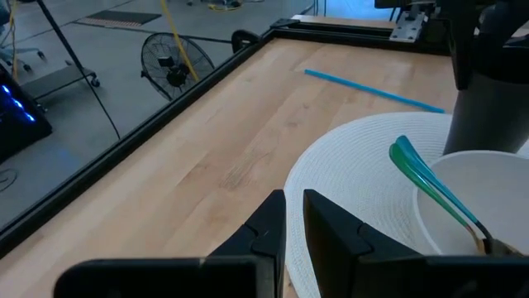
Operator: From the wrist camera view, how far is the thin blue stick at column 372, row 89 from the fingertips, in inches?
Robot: 16.3
